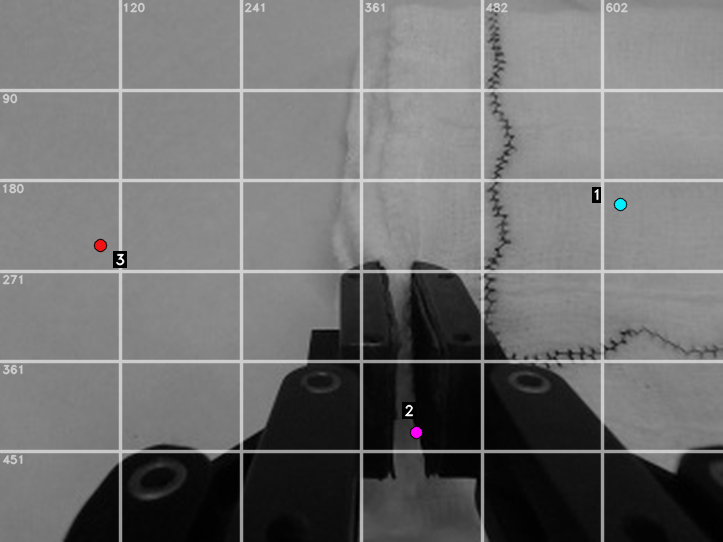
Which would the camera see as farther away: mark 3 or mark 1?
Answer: Mark 3.
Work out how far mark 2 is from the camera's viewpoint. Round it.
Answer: About 3 in.
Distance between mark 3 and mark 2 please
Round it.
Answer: About 4 in.
